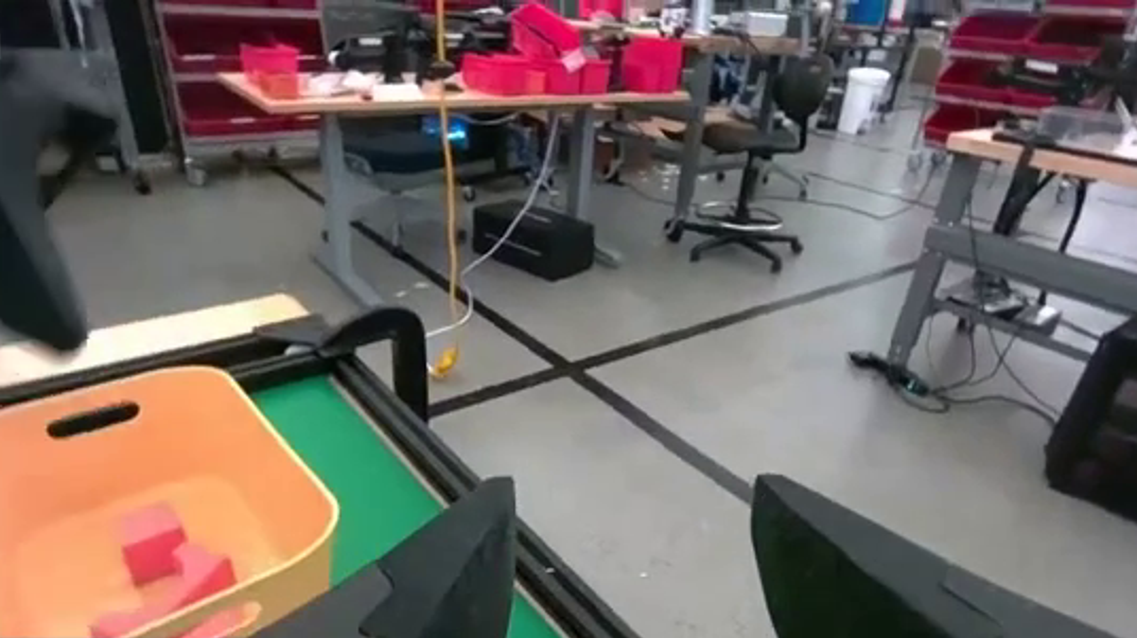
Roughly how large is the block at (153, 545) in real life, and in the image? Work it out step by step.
Physical size ≈ 3.9 cm
Endpoints: (139, 509), (166, 576)
Size in the image = √((166 − 139)² + (576 − 509)²) = 72 px
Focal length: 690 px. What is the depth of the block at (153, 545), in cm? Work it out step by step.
Depth = focal length × physical size / size in the image = 690 × 3.9 / 72 = 37.4 cm
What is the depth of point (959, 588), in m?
0.067
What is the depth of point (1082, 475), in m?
1.934
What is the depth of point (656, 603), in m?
1.506
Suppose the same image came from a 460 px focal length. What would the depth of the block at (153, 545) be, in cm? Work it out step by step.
Depth = focal length × physical size / size in the image = 460 × 3.9 / 72 = 24.9 cm
